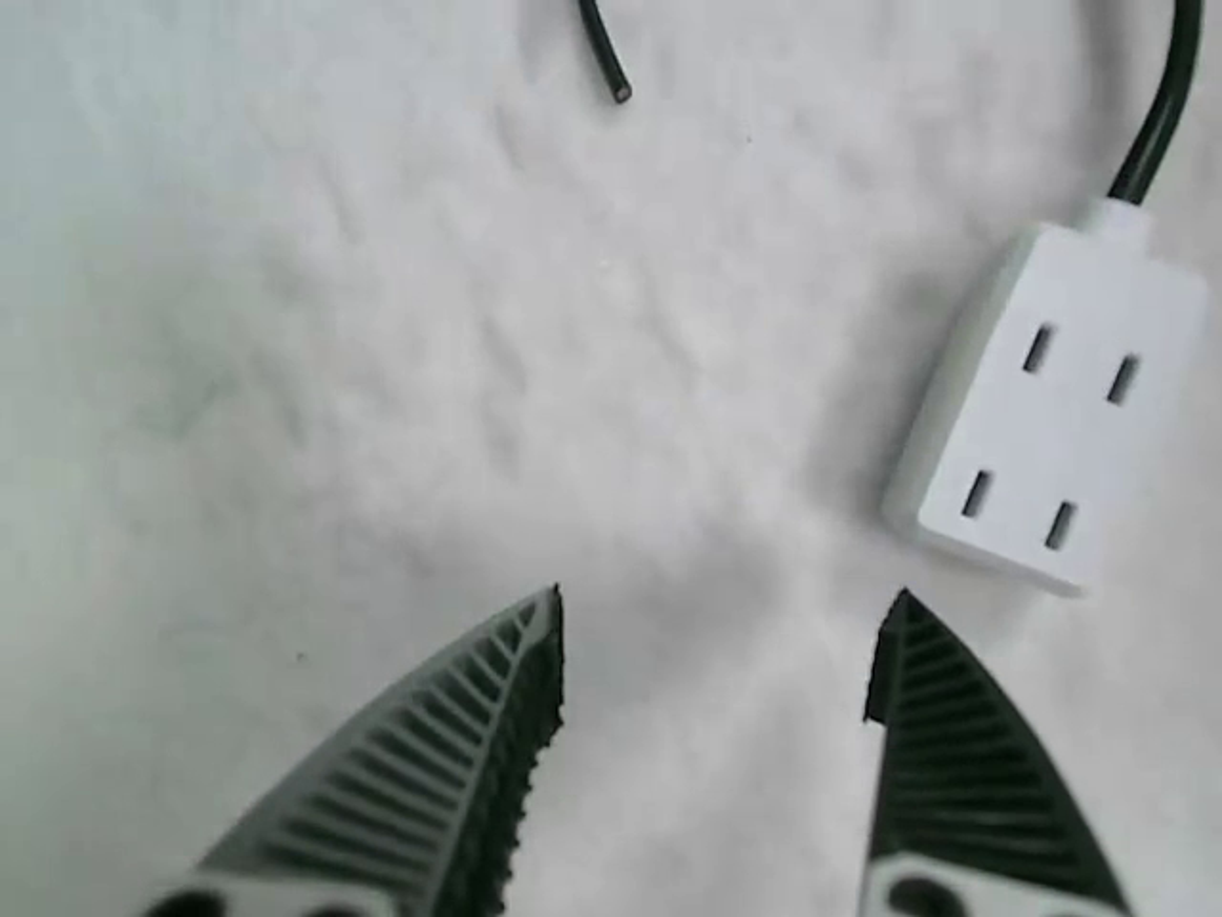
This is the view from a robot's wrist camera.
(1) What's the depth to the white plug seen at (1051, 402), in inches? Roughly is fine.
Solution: ~5 in
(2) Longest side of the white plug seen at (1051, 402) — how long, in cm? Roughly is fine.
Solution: ~6 cm
